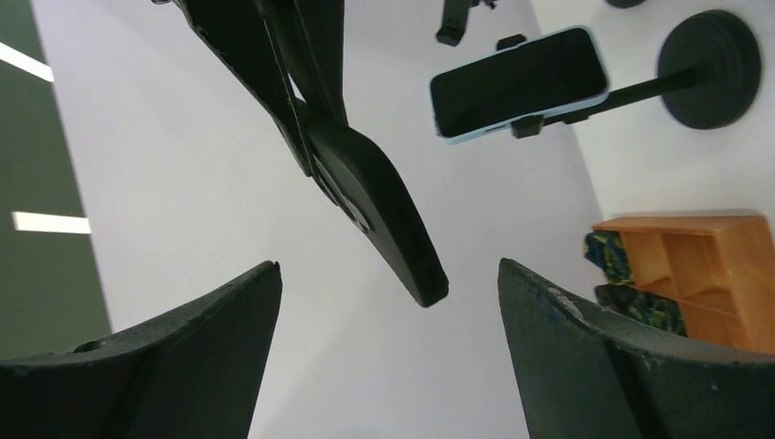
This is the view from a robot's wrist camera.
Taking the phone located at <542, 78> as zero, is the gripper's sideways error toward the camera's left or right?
left
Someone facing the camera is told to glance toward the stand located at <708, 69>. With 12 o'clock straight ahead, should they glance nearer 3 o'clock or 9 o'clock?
9 o'clock
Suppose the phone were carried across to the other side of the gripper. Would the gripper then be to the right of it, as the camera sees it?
yes
